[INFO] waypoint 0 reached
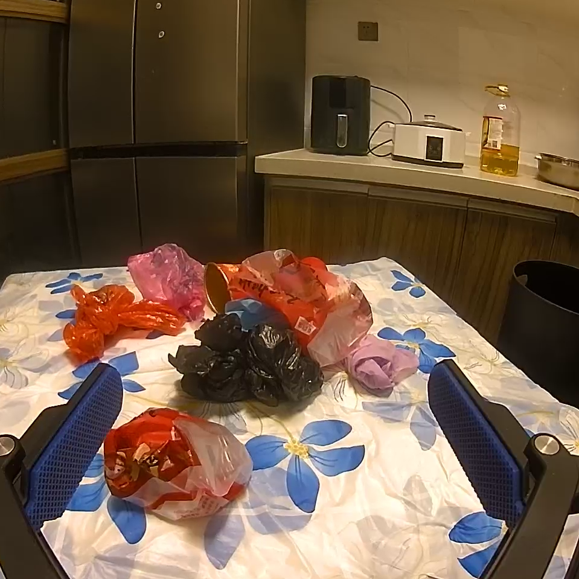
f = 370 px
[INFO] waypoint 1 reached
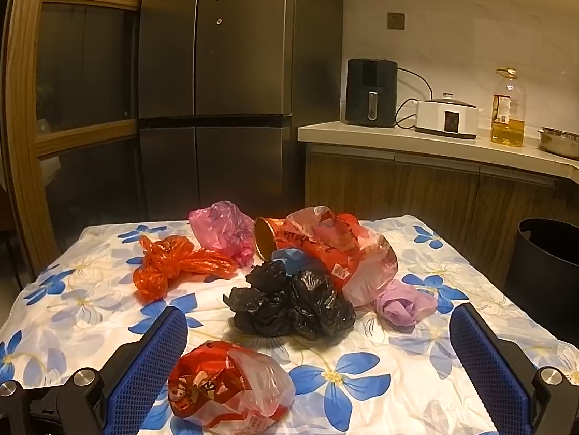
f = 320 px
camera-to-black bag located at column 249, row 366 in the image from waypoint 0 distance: 32 cm
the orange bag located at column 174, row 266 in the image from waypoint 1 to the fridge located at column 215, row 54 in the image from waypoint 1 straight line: 87 cm
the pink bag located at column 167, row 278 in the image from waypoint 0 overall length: 11 cm
